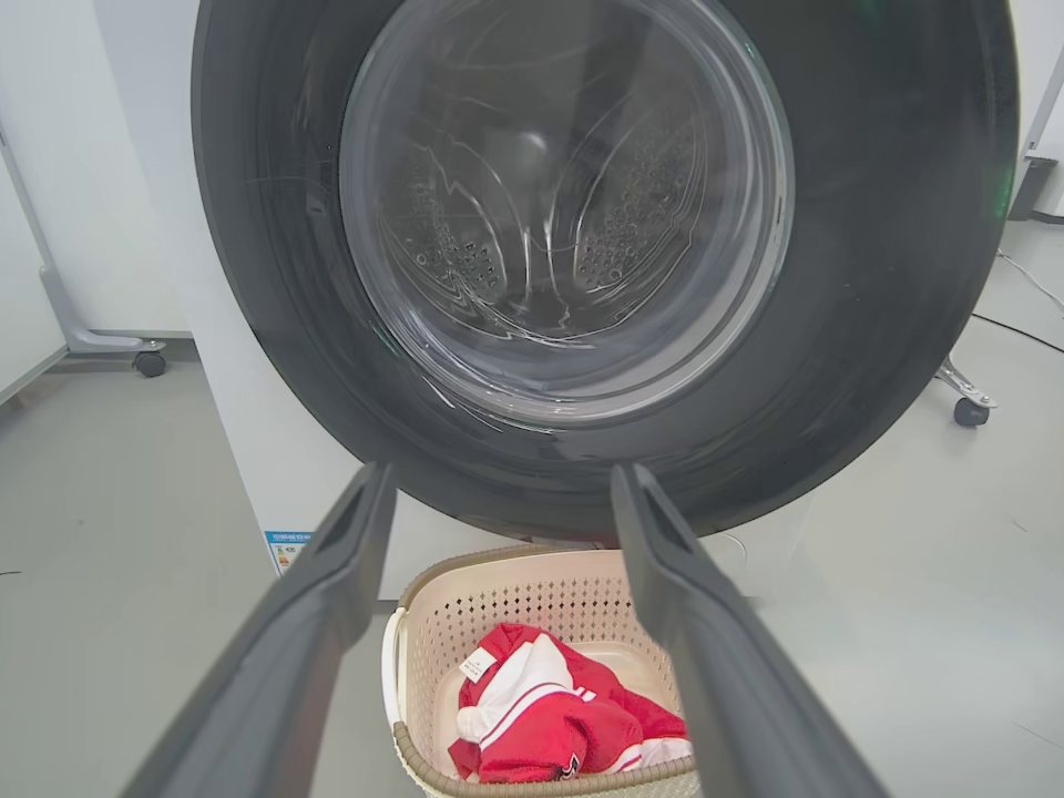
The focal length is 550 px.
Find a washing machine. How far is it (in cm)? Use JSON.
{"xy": [585, 234], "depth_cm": 46.1}
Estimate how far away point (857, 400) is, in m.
0.333
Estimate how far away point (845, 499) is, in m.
0.832
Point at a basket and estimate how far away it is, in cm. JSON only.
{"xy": [551, 589], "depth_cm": 56.2}
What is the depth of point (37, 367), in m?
0.987
